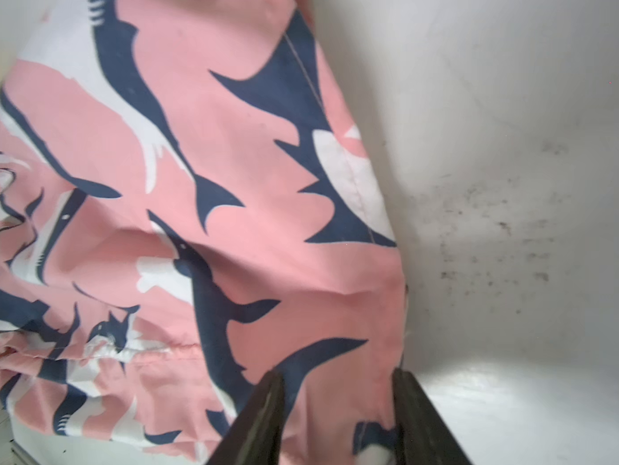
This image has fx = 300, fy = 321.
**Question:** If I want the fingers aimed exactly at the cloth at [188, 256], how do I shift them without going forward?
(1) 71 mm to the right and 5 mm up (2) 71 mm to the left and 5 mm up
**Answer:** 2

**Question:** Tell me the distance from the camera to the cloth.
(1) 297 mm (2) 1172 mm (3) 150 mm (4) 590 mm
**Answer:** 3

